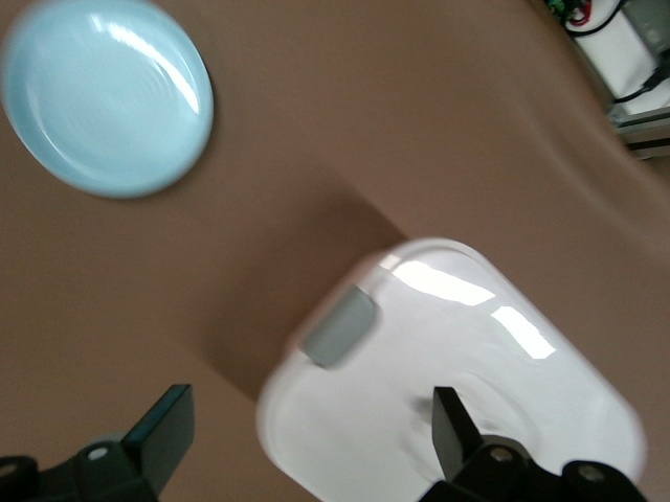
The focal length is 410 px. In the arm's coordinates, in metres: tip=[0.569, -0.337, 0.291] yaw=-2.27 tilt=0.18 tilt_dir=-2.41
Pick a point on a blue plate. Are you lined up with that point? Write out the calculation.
Blue plate: pixel (108, 99)
Spot straight below the gripper: (282, 282)
Gap right in the image ≈ -0.166 m
Gap up in the image ≈ 0.192 m
Image right, in the arm's axes = (cos(yaw), sin(yaw)) = (cos(-2.27), sin(-2.27)) = (-0.644, -0.765)
Image up, in the arm's axes = (-sin(yaw), cos(yaw)) = (0.765, -0.644)
Move = gap right × image right + gap up × image up = -0.166 × (-0.644, -0.765) + 0.192 × (0.765, -0.644) = (0.254, 0.003) m
Target = tip + move = (0.569, -0.337) + (0.254, 0.003) = (0.823, -0.334) m
Distance to move = √(0.254² + 0.003²) = 0.254 m
Lined up (within 0.02 m)? 0.254 ≥ 0.02, so no
